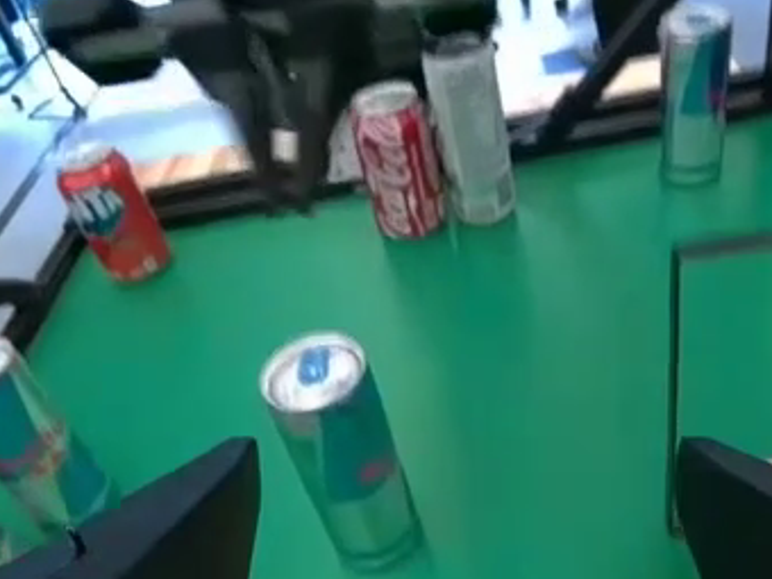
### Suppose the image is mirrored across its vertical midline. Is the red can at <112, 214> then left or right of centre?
right

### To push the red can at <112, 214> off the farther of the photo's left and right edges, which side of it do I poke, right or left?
left

